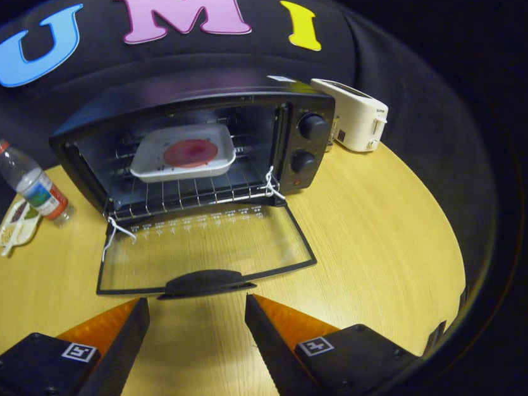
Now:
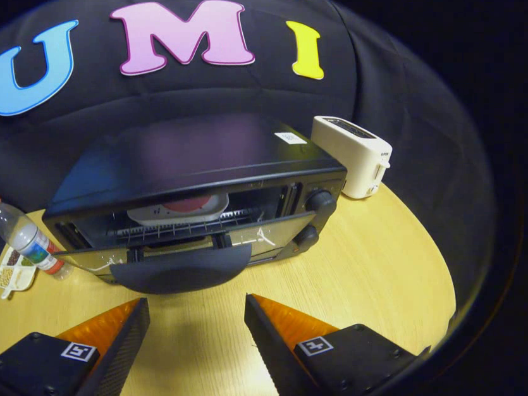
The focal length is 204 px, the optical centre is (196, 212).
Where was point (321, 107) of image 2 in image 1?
[321, 74]
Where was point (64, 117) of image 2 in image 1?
[68, 84]
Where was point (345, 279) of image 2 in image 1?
[345, 231]
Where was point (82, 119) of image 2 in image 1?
[85, 85]
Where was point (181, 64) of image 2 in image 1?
[181, 33]
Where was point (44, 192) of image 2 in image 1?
[48, 157]
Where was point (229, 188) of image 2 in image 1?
moved
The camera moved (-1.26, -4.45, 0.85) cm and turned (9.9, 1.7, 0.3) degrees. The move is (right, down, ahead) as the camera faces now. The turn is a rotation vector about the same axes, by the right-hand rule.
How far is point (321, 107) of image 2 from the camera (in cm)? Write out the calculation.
In image 1: (321, 74)
Lens distortion: too large to triangulate
Depth ≈ 55.9 cm
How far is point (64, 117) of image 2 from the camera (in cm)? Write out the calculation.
In image 1: (68, 84)
Lens distortion: too large to triangulate
Depth ≈ 41.5 cm
